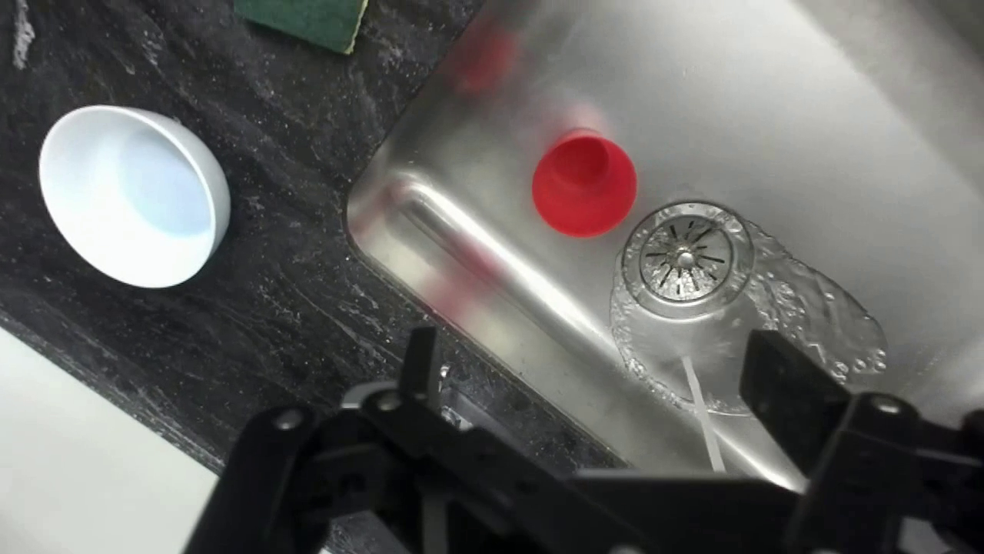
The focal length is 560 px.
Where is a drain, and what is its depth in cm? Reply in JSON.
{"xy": [688, 256], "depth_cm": 53.2}
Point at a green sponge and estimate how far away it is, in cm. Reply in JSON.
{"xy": [323, 24], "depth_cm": 32.3}
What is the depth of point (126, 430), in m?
0.348
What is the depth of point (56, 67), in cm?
37.7
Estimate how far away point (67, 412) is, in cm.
33.5
